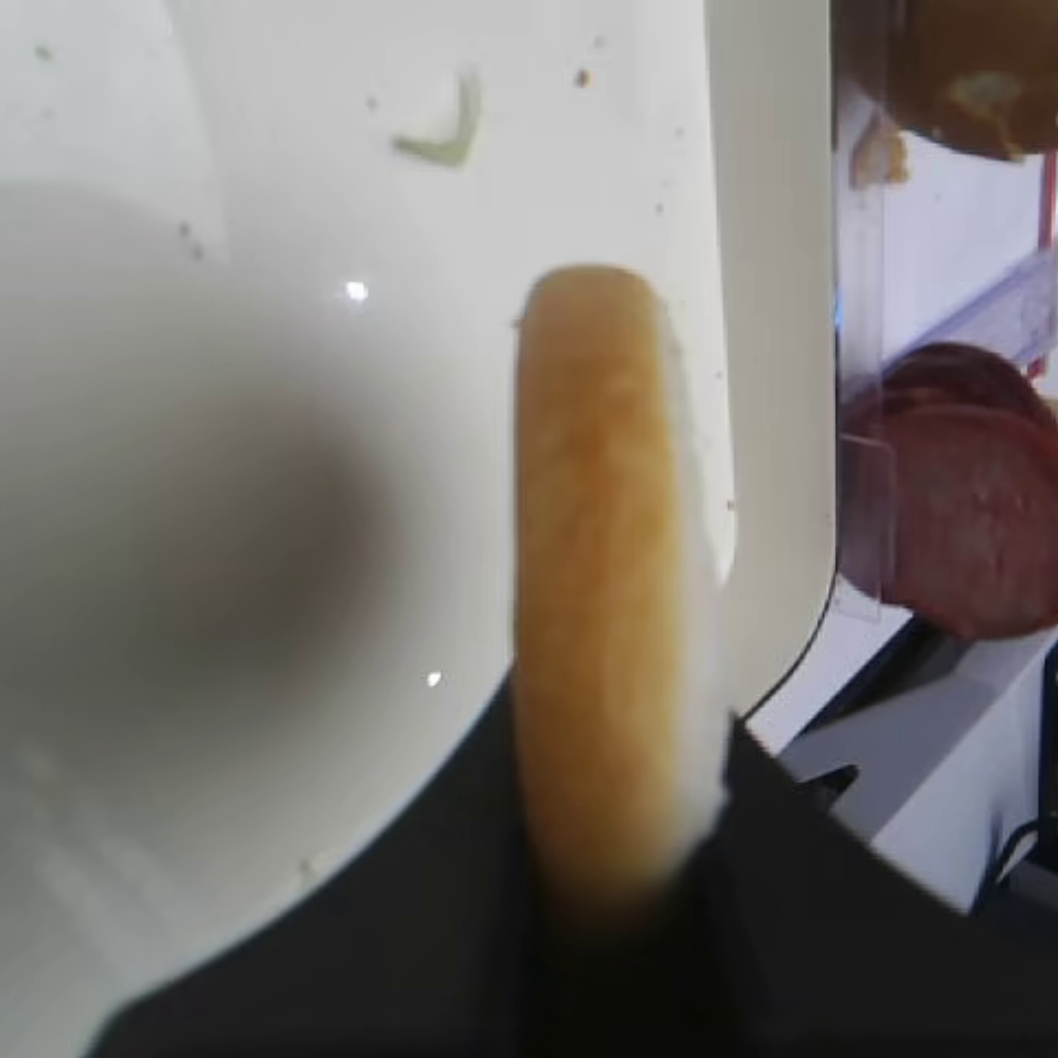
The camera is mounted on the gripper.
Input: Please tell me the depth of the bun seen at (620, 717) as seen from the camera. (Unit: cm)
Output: ~7.6 cm
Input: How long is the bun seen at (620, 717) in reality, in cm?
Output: ~5.2 cm
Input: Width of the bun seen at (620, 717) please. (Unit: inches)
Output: ~0.6 in
